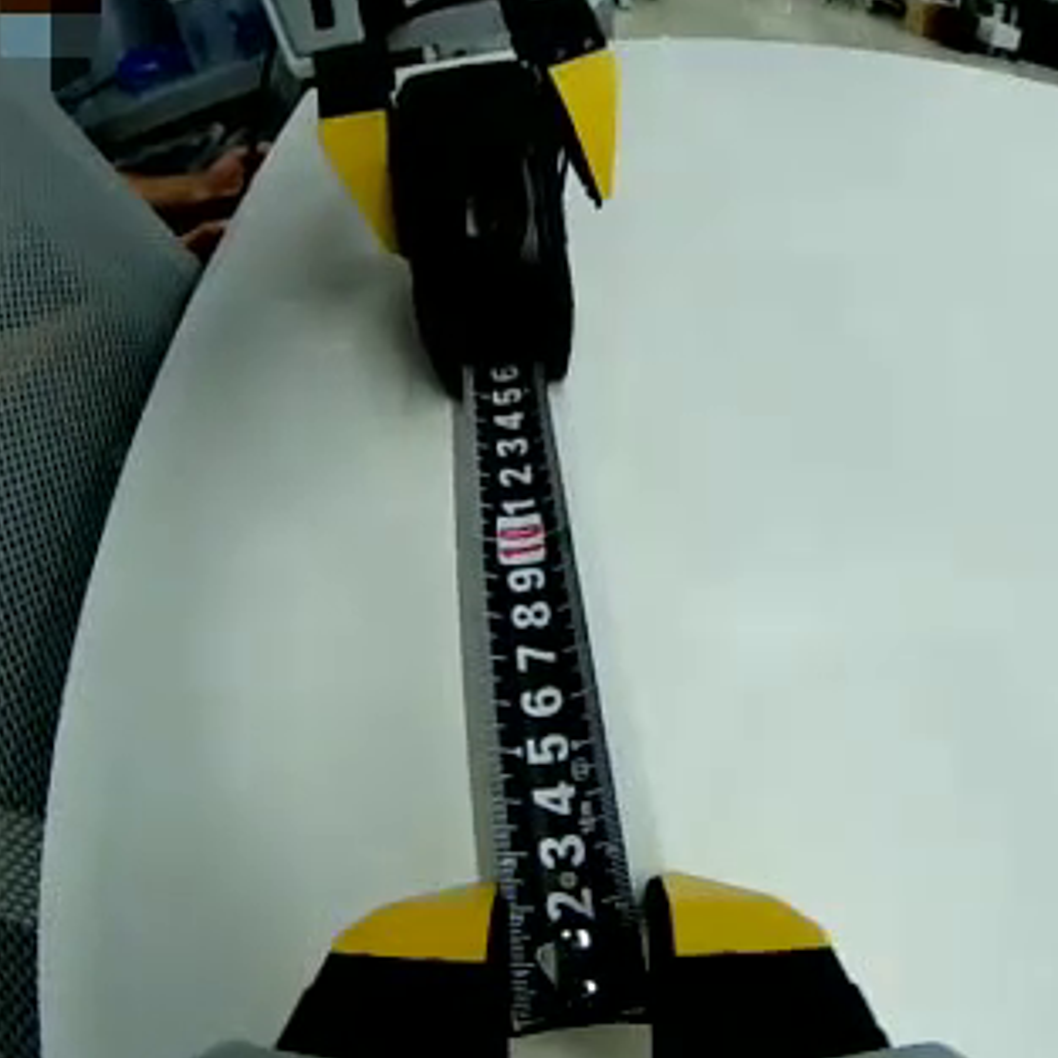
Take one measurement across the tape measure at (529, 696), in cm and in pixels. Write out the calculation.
Real size ≈ 2.4 cm
Opposite edges: (470, 705), (594, 688)
Size in pixels = √((594 - 470)² + (705 - 688)²) = 125 px
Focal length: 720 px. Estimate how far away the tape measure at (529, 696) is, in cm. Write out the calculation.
Distance from the camera = focal length · real size / size in pixels = 720 · 2.4 / 125 = 13.8 cm
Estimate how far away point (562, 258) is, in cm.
18.0
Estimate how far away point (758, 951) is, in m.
0.082
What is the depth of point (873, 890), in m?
0.121
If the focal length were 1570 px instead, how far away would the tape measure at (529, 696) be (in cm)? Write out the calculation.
Distance from the camera = focal length · real size / size in pixels = 1570 · 2.4 / 125 = 30.1 cm
